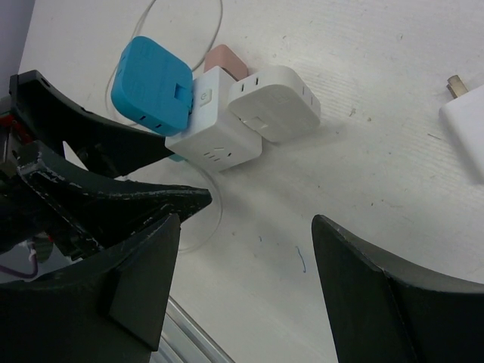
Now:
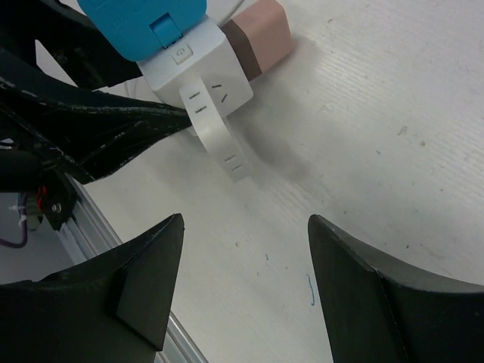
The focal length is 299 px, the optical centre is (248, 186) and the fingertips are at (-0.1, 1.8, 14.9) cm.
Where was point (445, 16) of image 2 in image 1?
[368, 22]
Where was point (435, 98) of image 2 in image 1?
[372, 83]
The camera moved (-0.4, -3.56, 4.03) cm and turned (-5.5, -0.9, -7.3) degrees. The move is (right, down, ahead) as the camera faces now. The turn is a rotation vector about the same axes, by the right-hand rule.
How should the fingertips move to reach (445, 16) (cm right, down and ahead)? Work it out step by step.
Same point in image 1: (368, 22)
Lens distortion: small
Corrected for the turn = (368, 22) rotated by (5.5, 0.9, 7.3) degrees = (404, 0)
Disparity in x = 404 - 445 = -41 px
Pixels from centre = 404 - 248 = 156 px
Depth = (focal length * move right - pixels from centre * move ahead) / disparity = (299 * (-0.4) - 156 * 4.03) / (-41) = (-119.6 - 628.68) / (-41) = -748.28 / (-41) = 18.3 cm
Right of the camera ≈ 12.3 cm
Down from the camera ≈ -10.6 cm
Offset = (right, down, depth) - fingertips = (12.3, -10.6, 18.3) - (-0.1, 1.8, 14.9) = (12.4, -12.4, 3.4) cm
Between the fingers? no
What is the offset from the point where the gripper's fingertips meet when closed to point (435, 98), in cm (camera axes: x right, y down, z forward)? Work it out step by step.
Same point in image 1: (372, 83)
Lens distortion: small
Corrected for the turn = (372, 83) rotated by (5.5, 0.9, 7.3) degrees = (397, 67)
Disparity in x = 397 - 435 = -38 px
Pixels from centre = 397 - 248 = 149 px
Depth = (focal length * move right - pixels from centre * move ahead) / disparity = (299 * (-0.4) - 149 * 4.03) / (-38) = (-119.6 - 600.47) / (-38) = -720.07 / (-38) = 18.9 cm
Right of the camera ≈ 12.0 cm
Down from the camera ≈ -5.6 cm
Offset = (right, down, depth) - fingertips = (12.0, -5.6, 18.9) - (-0.1, 1.8, 14.9) = (12.1, -7.4, 4.0) cm
Between the fingers? no
